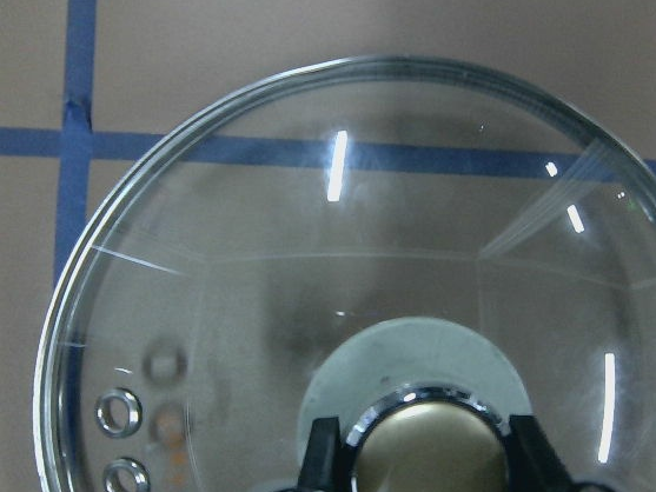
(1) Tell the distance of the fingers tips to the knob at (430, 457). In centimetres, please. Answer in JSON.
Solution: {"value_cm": 2.5}
